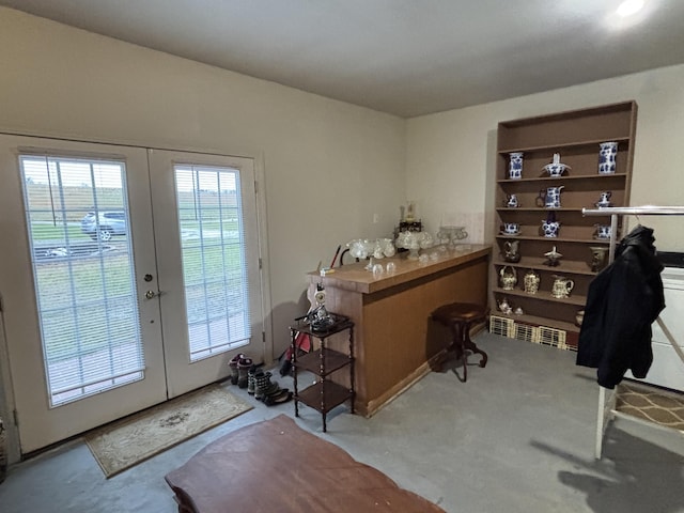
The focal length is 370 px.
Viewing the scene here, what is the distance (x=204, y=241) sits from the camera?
2979mm

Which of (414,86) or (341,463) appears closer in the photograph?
(341,463)

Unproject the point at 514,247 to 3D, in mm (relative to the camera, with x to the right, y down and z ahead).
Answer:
(1922, -101, 4098)

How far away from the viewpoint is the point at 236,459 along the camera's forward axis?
161cm

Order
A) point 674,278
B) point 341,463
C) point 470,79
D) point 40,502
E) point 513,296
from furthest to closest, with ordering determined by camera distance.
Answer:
point 513,296, point 470,79, point 674,278, point 40,502, point 341,463

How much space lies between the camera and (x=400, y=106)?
431cm

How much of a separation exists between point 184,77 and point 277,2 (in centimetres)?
112

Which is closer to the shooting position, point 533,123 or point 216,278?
point 216,278

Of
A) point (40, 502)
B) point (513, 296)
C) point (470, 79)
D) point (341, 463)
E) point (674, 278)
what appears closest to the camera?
point (341, 463)

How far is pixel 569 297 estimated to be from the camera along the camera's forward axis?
12.4 ft

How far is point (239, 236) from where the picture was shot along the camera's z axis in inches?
126

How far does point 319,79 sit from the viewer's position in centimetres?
333

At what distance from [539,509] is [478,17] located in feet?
9.02

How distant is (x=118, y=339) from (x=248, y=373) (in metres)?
1.01

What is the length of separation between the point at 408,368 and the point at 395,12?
2.56 metres

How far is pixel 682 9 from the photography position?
2.20 m

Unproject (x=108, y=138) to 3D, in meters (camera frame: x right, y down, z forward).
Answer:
(-1.56, -0.79, 2.46)

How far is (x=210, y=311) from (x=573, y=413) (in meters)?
2.87

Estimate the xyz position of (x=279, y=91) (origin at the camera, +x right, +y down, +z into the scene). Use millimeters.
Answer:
(-583, -1539, 3430)

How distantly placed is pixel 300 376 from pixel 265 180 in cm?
181

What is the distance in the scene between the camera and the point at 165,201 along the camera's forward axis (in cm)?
274

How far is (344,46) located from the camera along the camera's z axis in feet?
8.68

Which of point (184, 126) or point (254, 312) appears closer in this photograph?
point (184, 126)
